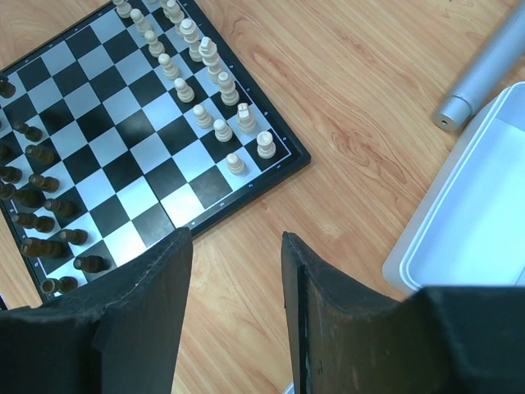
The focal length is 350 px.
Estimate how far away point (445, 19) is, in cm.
36.1
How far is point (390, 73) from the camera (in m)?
0.354
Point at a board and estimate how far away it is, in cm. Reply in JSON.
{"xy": [147, 180], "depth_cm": 34.0}
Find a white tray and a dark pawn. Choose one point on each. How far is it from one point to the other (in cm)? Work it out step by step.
White tray: pixel (504, 223), depth ≈ 31.0 cm
Dark pawn: pixel (26, 221), depth ≈ 30.9 cm
Offset across the image ≈ 42.4 cm
Depth offset = 31.0 − 30.9 = 0.1 cm
Straight-line distance = √(offset across the image² + depth offset²) = √(42.4² + 0.1²) = 42.4 cm
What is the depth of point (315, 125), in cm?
35.1
